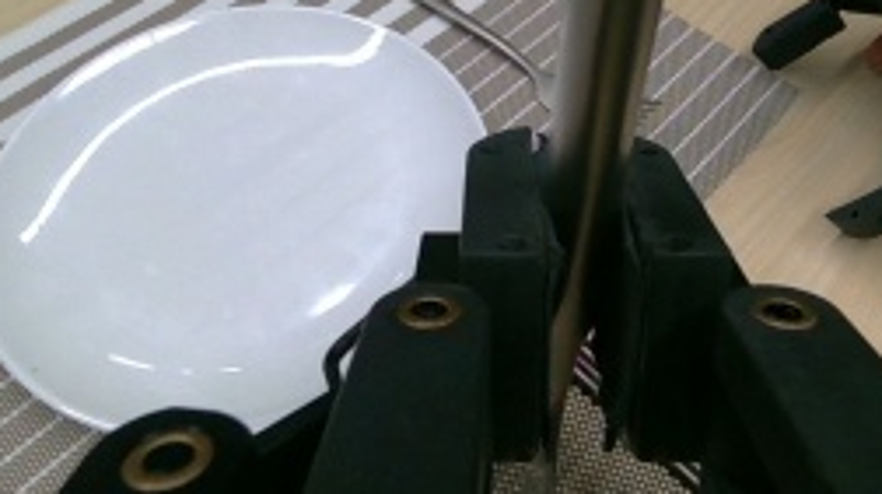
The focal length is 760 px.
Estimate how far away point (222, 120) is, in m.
0.335
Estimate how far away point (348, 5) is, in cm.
38.6
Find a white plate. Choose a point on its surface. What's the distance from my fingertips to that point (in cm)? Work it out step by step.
Where the fingertips would meet: at (565, 208), depth ≈ 11.4 cm
White plate: at (225, 180), depth ≈ 31.7 cm
Forward = object depth − fingertip depth = 31.7 − 11.4 = 20.3 cm
Right of the fingertips ≈ -12.4 cm
Down from the fingertips ≈ 0.2 cm
Straight-line distance = √(forward² + right² + down²) = √(20.3² + (-12.4)² + 0.2²) = 23.8 cm
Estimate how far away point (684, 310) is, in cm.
7.9
